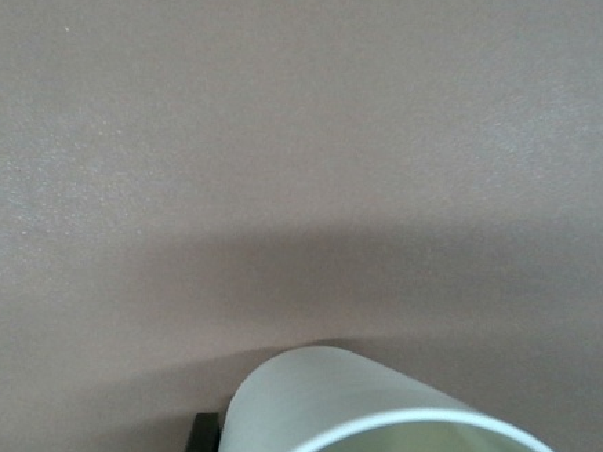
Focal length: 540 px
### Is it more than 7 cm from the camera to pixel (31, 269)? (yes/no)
Yes.

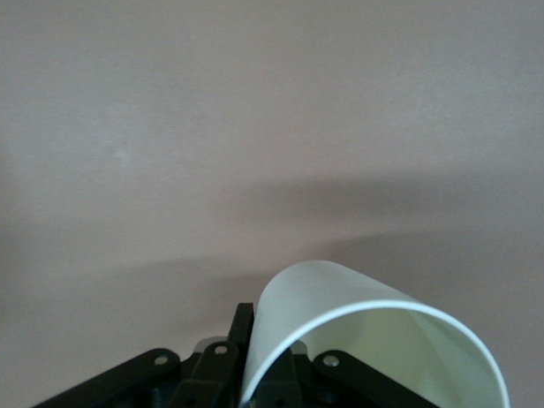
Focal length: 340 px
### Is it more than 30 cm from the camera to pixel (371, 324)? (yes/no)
No.

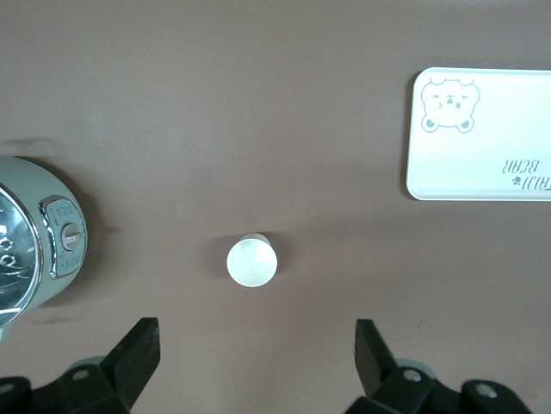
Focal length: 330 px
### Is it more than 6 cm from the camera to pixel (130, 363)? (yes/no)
Yes.

